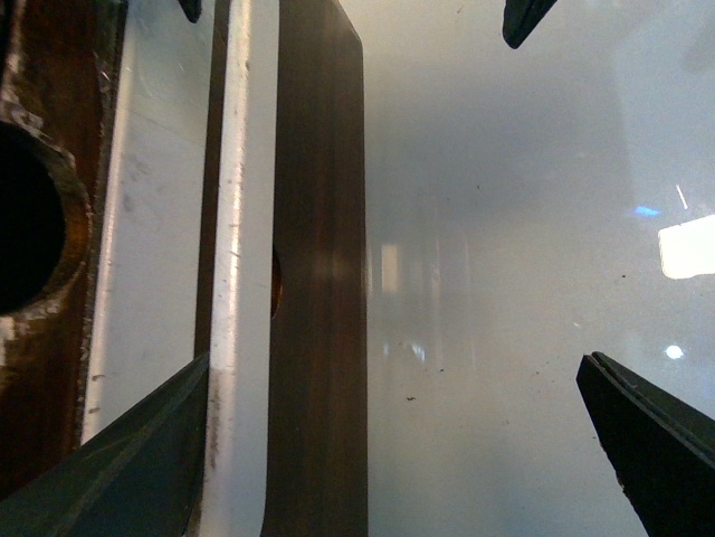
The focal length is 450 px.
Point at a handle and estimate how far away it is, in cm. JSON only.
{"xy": [240, 224], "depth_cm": 9.9}
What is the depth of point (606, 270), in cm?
22.2
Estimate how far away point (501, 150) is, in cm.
25.5
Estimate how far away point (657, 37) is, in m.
0.23
